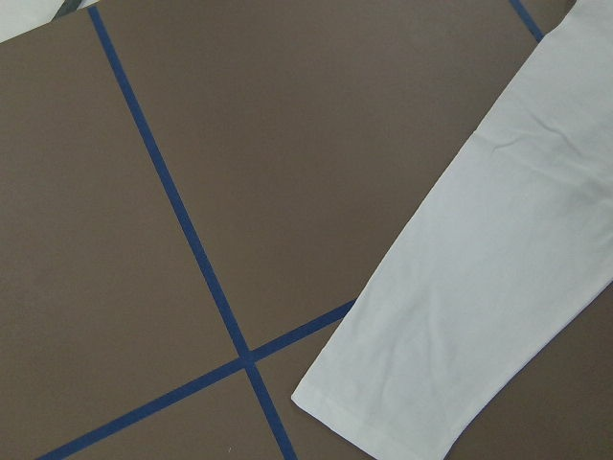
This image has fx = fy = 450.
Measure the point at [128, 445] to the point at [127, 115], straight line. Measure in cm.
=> 30.0 cm
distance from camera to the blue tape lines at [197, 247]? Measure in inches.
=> 16.0 in
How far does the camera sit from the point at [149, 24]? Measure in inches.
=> 18.1 in
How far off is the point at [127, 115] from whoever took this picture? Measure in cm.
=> 43.6 cm
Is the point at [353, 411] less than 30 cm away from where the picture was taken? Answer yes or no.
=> no
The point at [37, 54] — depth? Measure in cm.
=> 45.2 cm
